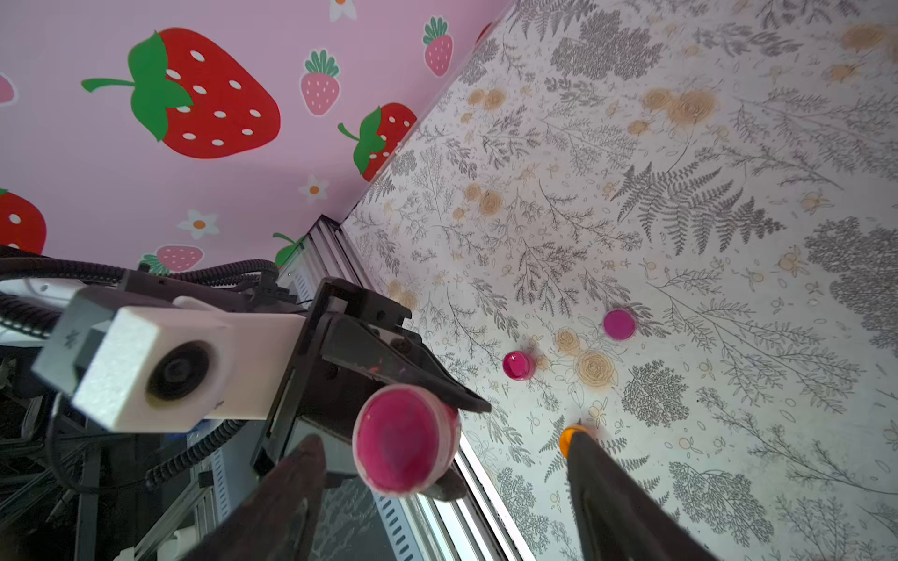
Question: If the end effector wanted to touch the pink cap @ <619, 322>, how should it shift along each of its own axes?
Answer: right by 19.2 cm / down by 11.1 cm / forward by 22.9 cm

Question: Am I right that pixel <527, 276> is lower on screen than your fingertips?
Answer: no

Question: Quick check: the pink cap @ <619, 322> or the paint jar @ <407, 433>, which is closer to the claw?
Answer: paint jar

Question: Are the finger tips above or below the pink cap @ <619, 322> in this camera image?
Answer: below

